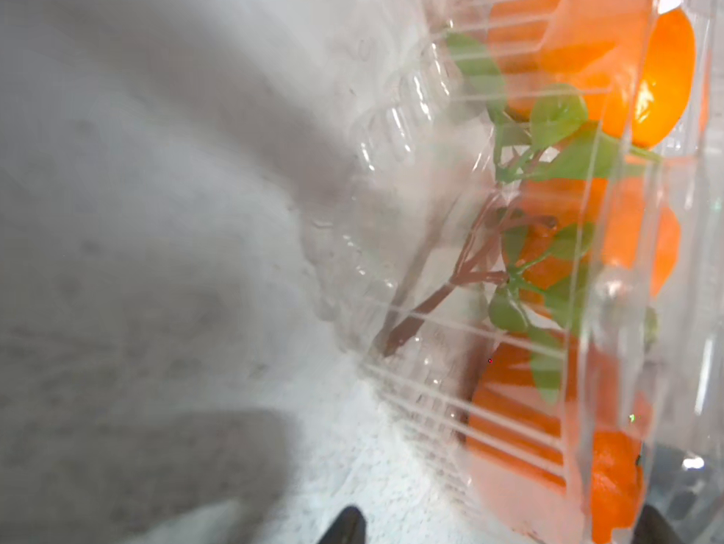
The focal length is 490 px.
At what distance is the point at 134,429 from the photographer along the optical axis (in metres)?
0.08

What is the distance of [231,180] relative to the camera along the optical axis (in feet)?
0.28

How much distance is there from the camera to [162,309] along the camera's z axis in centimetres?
7.9

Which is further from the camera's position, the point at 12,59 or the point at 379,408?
the point at 379,408

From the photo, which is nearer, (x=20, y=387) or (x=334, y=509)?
(x=20, y=387)

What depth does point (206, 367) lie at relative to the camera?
8.7cm

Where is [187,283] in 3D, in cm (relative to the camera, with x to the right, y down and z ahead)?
(-2.4, 0.1, 8.1)

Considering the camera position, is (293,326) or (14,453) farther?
(293,326)

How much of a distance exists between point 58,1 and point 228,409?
0.06 m

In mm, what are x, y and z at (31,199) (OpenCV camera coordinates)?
(-34, -8, 64)

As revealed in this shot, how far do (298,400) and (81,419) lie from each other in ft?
0.13

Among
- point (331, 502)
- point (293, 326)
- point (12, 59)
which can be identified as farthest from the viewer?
point (331, 502)

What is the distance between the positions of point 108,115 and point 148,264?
1.8cm

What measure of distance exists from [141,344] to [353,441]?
0.210 feet

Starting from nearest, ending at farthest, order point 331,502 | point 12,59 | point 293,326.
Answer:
1. point 12,59
2. point 293,326
3. point 331,502

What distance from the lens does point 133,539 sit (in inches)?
3.24

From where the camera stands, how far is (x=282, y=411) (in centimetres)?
10.4

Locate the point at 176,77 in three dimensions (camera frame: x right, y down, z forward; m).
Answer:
(-0.023, -0.024, 0.074)

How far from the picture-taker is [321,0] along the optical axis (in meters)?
0.09

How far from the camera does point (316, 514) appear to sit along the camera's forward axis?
119 mm

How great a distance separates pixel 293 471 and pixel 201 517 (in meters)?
0.02

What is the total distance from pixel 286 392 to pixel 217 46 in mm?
58

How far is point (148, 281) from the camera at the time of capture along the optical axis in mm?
76
